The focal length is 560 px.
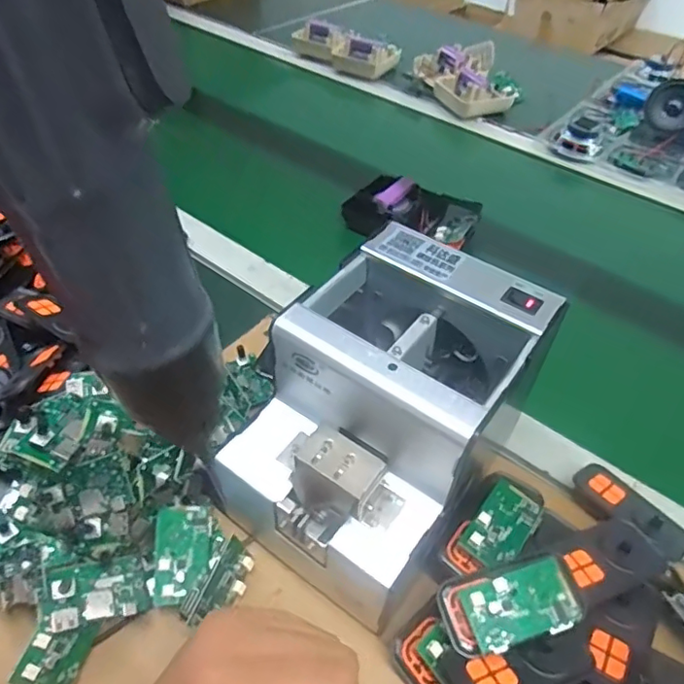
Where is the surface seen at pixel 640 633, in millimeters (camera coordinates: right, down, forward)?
(167, 163, 314)

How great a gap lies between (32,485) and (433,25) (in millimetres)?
1468

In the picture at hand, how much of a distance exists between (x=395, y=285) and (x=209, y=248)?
279 mm

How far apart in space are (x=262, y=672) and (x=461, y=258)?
24.5 cm

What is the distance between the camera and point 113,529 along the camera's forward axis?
33.6cm

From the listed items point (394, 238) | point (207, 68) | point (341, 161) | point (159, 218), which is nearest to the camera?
point (159, 218)

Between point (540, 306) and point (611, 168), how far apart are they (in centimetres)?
51.8

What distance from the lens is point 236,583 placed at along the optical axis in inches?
13.34

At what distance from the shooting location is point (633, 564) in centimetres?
33.2

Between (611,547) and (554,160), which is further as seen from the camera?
(554,160)

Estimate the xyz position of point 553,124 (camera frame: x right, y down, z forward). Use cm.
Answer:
(29.3, -30.1, 78.2)

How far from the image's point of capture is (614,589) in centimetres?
31.9

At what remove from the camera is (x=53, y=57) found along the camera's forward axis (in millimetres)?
84

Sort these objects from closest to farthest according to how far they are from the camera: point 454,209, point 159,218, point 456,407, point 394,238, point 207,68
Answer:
point 159,218 → point 456,407 → point 394,238 → point 454,209 → point 207,68

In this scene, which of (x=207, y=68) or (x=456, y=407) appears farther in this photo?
(x=207, y=68)

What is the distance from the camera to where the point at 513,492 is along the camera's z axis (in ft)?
1.16

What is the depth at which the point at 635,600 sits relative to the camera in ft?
1.07

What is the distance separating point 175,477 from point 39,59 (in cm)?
29.2

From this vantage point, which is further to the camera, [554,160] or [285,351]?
[554,160]

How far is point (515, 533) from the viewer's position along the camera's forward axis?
33.5 cm

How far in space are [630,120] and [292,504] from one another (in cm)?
79.4

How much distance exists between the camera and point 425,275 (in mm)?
336

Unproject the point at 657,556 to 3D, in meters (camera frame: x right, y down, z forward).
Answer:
(0.187, 0.127, 0.335)
